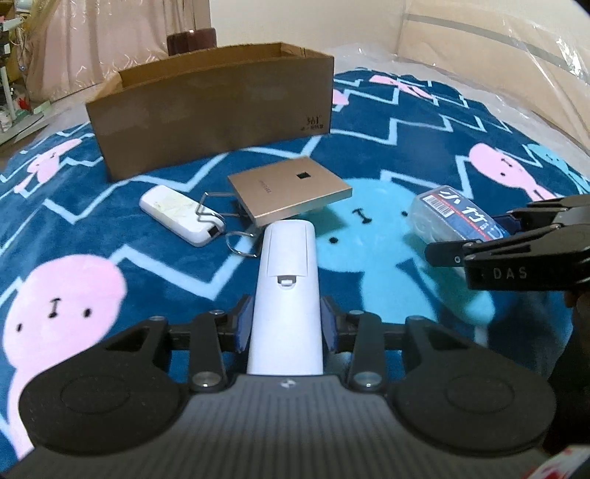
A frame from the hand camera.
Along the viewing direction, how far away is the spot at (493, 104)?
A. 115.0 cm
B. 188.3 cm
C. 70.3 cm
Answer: C
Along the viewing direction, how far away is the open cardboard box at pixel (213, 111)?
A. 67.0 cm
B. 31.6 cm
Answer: B
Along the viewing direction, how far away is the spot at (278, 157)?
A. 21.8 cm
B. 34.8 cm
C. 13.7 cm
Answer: B
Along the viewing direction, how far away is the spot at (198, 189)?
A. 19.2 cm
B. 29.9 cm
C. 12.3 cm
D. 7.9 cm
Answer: B
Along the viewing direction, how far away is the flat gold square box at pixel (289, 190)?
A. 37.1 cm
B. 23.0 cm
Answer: B
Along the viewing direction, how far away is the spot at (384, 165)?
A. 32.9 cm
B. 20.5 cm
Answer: A
